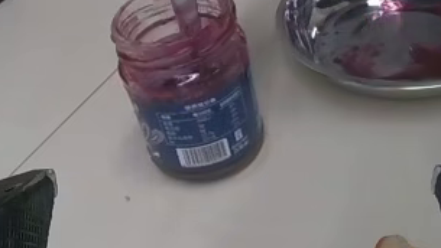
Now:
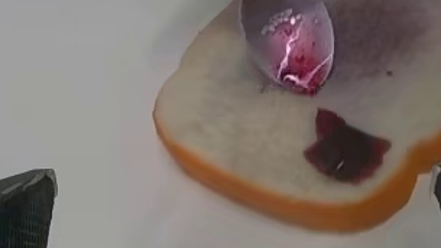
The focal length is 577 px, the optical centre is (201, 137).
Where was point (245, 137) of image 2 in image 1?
out of view
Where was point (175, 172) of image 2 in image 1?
out of view
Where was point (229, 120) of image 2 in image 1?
out of view
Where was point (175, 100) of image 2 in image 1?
out of view
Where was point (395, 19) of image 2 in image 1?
out of view
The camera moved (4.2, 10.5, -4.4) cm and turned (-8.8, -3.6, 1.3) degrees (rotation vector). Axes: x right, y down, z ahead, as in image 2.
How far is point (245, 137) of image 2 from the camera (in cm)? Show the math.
In image 1: out of view, so can't triangulate
Depth ≈ 18.8 cm
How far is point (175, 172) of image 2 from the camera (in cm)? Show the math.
In image 1: out of view, so can't triangulate
Depth ≈ 20.3 cm
